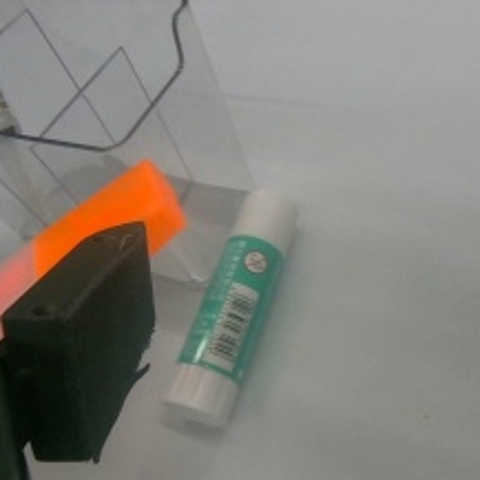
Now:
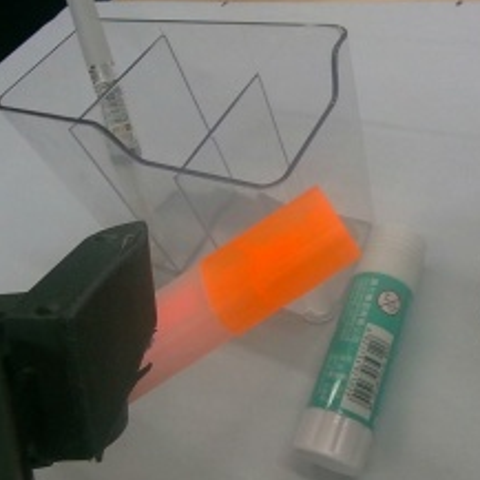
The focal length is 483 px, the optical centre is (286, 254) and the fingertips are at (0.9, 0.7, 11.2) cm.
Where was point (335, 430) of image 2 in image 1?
[196, 382]
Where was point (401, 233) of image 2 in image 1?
[272, 199]
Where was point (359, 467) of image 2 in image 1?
[223, 418]
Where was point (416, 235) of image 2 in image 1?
[287, 200]
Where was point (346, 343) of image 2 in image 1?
[213, 302]
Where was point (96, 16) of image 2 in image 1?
out of view
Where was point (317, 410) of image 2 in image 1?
[183, 365]
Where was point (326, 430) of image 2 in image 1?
[189, 383]
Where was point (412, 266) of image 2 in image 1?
[281, 229]
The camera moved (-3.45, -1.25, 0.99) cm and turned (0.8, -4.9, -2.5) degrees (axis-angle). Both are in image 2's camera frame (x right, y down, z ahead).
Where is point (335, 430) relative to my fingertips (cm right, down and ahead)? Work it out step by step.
Match in image 1: (196, 382)
Lens distortion: small
Corrected for the turn = (196, 382) rotated by (-0.8, 4.9, 2.5) degrees = (232, 384)
Disparity in x = 232 - 335 = -103 px
Pixels from centre = 232 - 286 = -54 px
Depth = (focal length * move right - pixels from centre * move ahead) / disparity = (483 * (-3.45) - (-54) * 0.99) / (-103) = (-1666.35 - (-53.46)) / (-103) = -1612.89 / (-103) = 15.7 cm
Right of the camera = (x - centre x) * depth / focal length = (335 - 286) * 15.7 / 483 = 1.6 cm
Down from the camera = (y - centre y) * depth / focal length = (430 - 254) * 15.7 / 483 = 5.7 cm
From the fingertips = (right, down, depth) - fingertips = (1.6, 5.7, 15.7) - (0.9, 0.7, 11.2) = (0.7, 5.0, 4.5) cm
Between the fingers? no
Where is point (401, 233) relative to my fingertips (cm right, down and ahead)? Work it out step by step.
Match in image 1: (272, 199)
Lens distortion: small
Corrected for the turn = (272, 199) rotated by (-0.8, 4.9, 2.5) degrees = (316, 206)
Disparity in x = 316 - 401 = -85 px
Pixels from centre = 316 - 286 = 30 px
Depth = (focal length * move right - pixels from centre * move ahead) / disparity = (483 * (-3.45) - 30 * 0.99) / (-85) = (-1666.35 - 29.7) / (-85) = -1696.05 / (-85) = 20.0 cm
Right of the camera = (x - centre x) * depth / focal length = (401 - 286) * 20.0 / 483 = 4.8 cm
Down from the camera = (y - centre y) * depth / focal length = (233 - 254) * 20.0 / 483 = -0.9 cm
From the fingertips = (right, down, depth) - fingertips = (4.8, -0.9, 20.0) - (0.9, 0.7, 11.2) = (3.9, -1.6, 8.8) cm
Between the fingers? no
